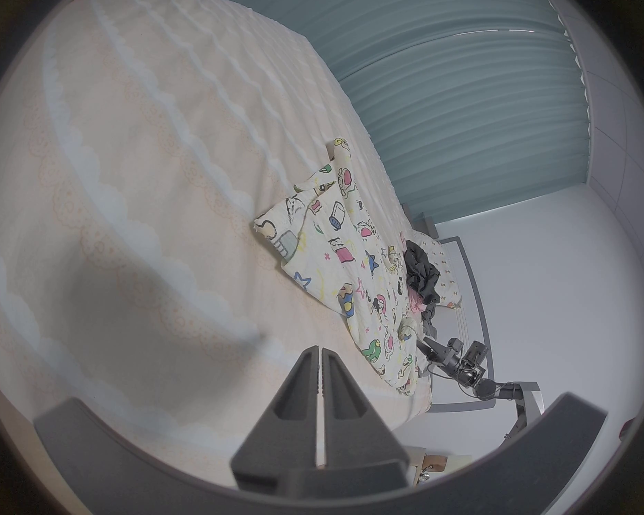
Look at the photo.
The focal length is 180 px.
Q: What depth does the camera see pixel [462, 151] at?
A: Pixel [462, 151] lies at roughly 1.17 meters from the camera.
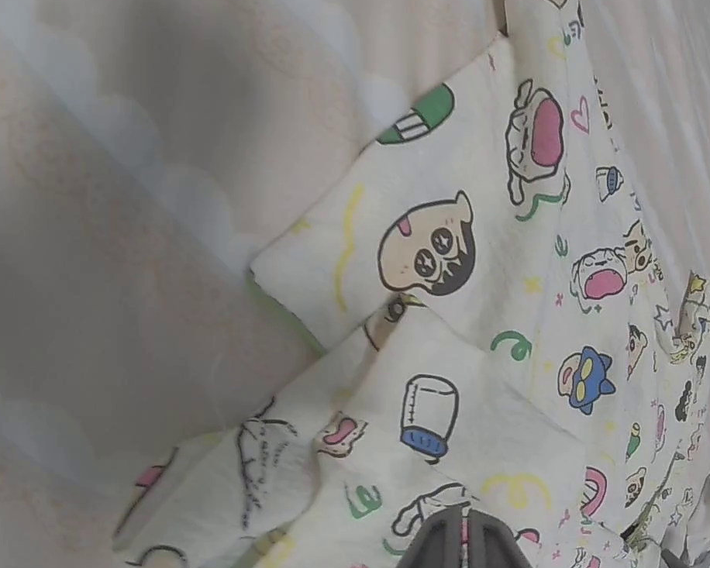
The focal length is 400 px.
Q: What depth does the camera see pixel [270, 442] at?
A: Pixel [270, 442] lies at roughly 0.12 meters from the camera.
